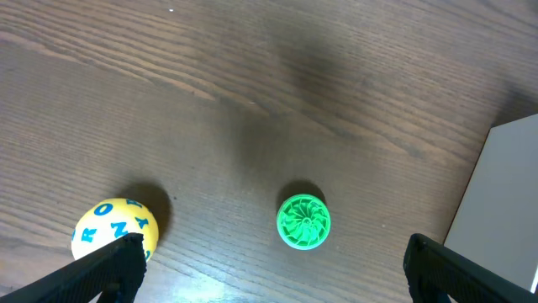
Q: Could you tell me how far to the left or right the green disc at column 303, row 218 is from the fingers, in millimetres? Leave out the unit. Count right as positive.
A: +31
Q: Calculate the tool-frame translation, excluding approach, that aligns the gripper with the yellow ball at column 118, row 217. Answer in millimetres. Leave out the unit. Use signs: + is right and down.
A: (-122, +72)
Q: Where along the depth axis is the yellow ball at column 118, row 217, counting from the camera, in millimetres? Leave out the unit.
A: 219
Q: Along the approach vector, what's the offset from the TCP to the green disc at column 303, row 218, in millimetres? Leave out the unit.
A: 133
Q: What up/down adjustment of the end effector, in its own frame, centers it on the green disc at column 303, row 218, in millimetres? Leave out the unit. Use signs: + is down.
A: +97
